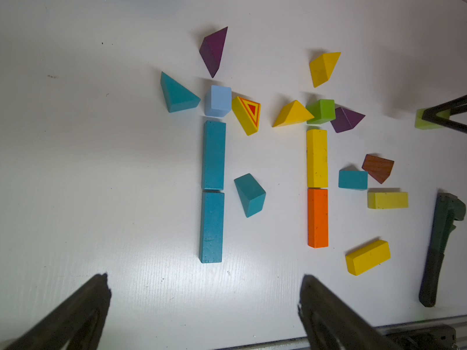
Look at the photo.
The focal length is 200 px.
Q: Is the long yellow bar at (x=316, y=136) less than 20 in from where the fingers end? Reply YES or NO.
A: YES
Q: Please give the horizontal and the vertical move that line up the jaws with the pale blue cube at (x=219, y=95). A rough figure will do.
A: 1 in to the right, 2 in up
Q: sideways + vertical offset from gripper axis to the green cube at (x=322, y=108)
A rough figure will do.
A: 7 in to the right, 1 in up
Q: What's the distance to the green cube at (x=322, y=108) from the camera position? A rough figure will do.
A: 12 in
